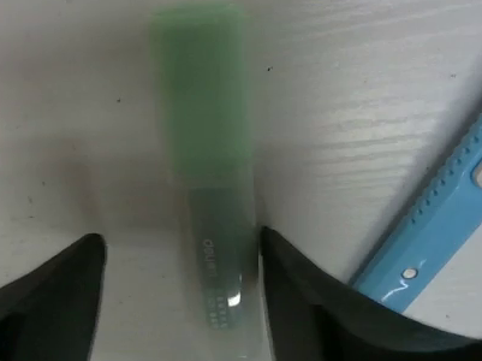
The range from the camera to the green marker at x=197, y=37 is 11.9cm.
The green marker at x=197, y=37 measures 2.2cm across.
